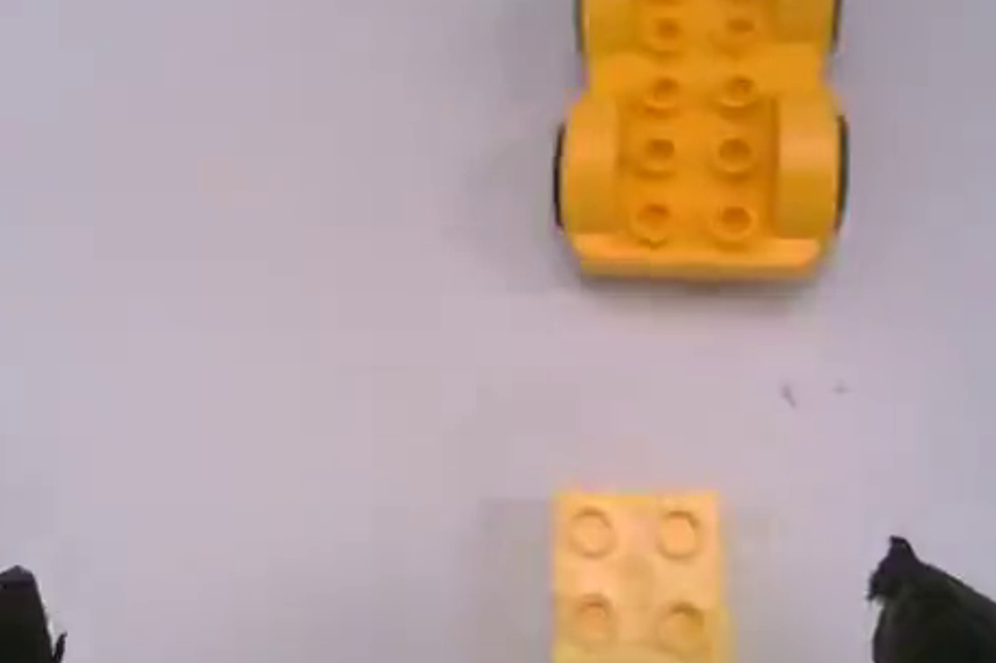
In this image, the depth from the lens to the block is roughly 157 mm.
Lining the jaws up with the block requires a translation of 33 mm right and 50 mm down.
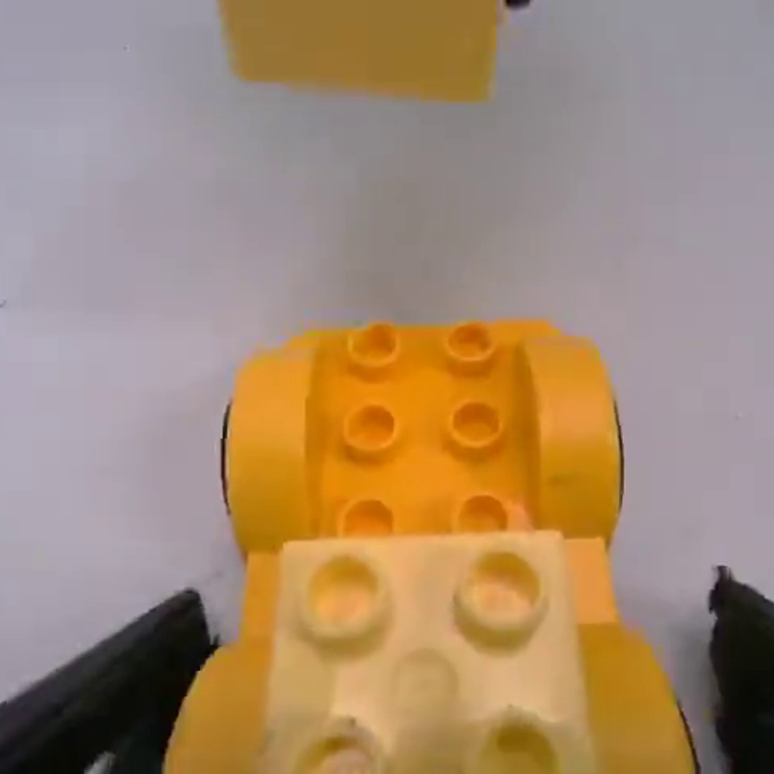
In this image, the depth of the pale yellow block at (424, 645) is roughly 64 mm.
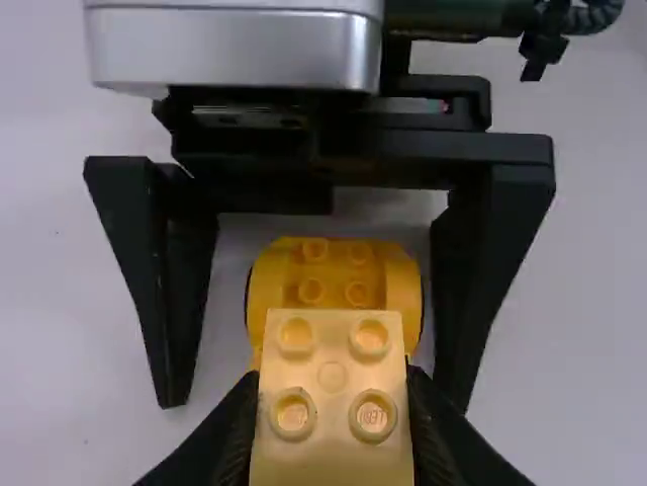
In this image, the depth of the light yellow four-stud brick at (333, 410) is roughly 83 mm.
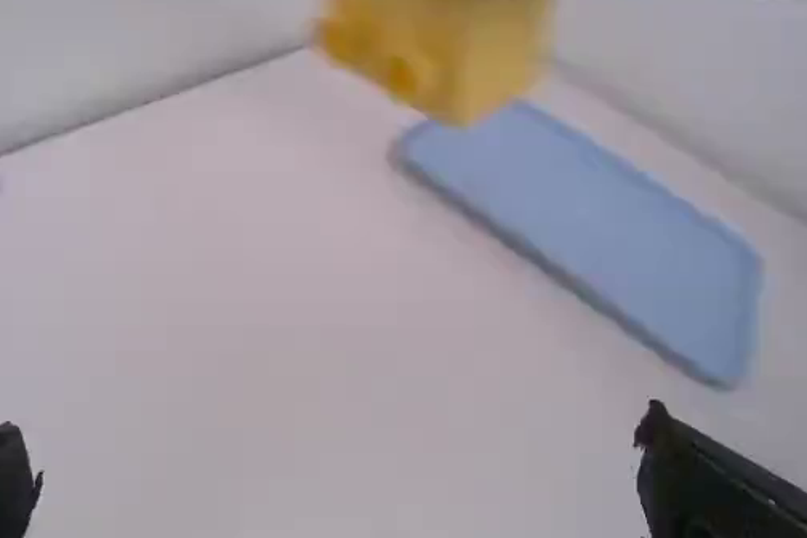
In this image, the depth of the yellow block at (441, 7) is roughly 82 mm.
